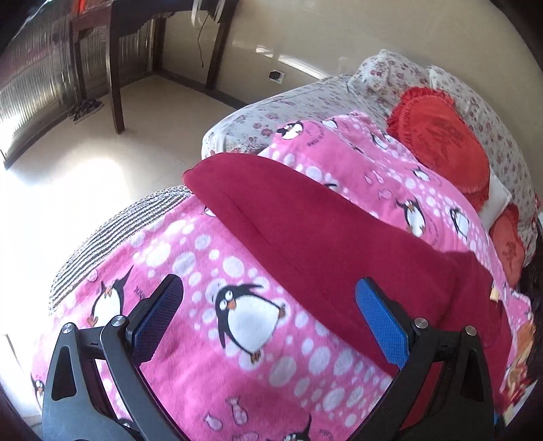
Taking 20 centimeters as the threshold, is pixel (x=305, y=304) beyond it from the camera? Reply YES or NO.

NO

Could you estimate how far pixel (x=219, y=298) is from the camera? Tell me briefly.

Close to 14.3 centimeters.

Can you tell how far pixel (x=346, y=389) is from the camera? Tell me briefly.

I'd estimate 12.2 centimeters.

Need the farther of pixel (x=353, y=124) and pixel (x=99, y=182) from the camera. Tell me briefly.

Pixel (x=99, y=182) sits farther back.

Find the depth of pixel (x=225, y=106). Tell me briefly.

It's 128.3 centimeters away.

Pixel (x=225, y=106) from pixel (x=353, y=124), distance? Tell me briefly.

Estimated: 120.9 centimeters.

